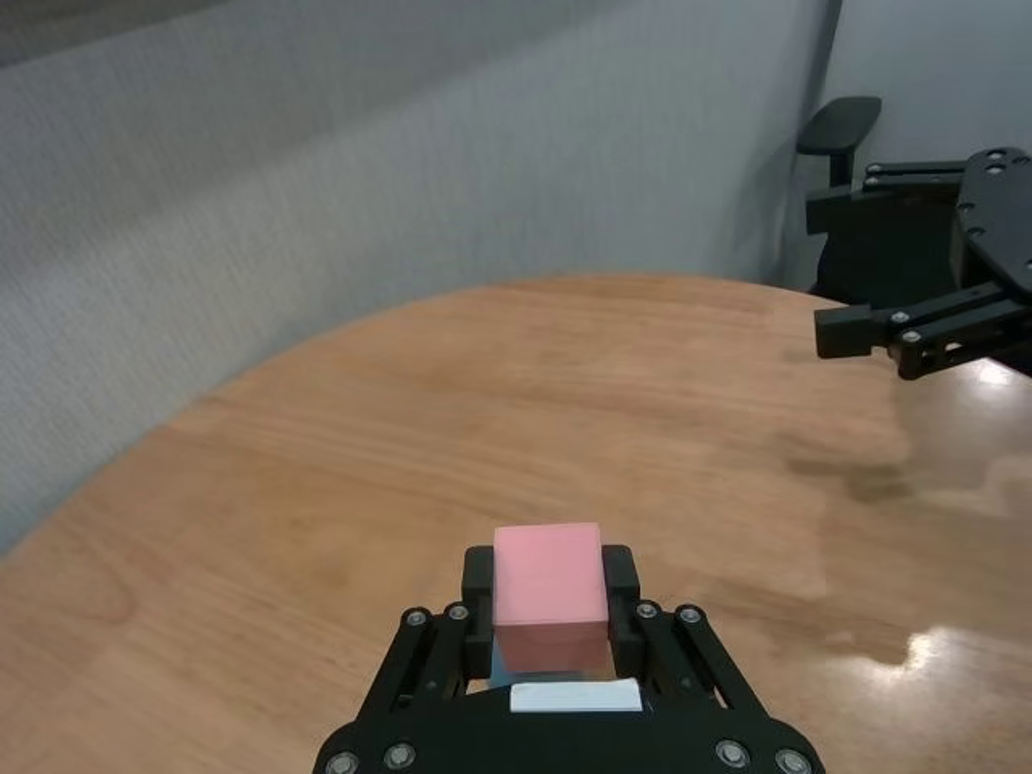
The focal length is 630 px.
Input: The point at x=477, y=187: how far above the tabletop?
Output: 1.9 centimetres
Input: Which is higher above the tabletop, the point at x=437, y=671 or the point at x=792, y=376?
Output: The point at x=437, y=671
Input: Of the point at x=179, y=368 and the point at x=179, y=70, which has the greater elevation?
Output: The point at x=179, y=70
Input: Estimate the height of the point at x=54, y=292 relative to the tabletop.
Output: 10.4 centimetres
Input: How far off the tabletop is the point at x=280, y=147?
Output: 12.2 centimetres
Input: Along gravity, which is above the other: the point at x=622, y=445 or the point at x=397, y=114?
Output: The point at x=397, y=114
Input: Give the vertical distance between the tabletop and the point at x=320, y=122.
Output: 12.5 centimetres
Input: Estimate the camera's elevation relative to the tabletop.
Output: 24.3 centimetres
